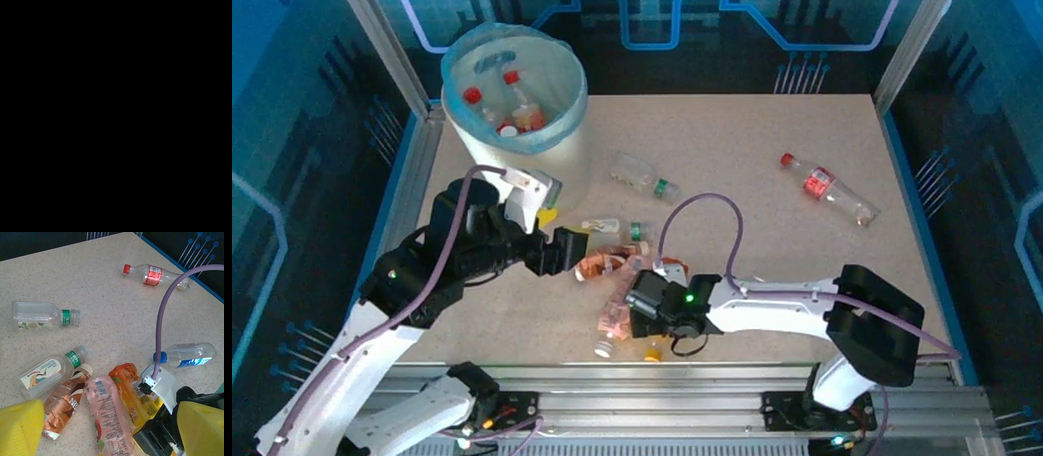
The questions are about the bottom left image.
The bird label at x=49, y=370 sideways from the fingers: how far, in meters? 0.12 m left
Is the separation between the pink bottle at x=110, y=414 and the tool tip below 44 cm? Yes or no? Yes
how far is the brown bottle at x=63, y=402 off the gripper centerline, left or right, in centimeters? 9 cm left
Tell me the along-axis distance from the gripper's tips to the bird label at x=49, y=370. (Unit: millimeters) Approximately 224 mm
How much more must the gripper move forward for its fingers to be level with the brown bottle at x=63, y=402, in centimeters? Approximately 18 cm
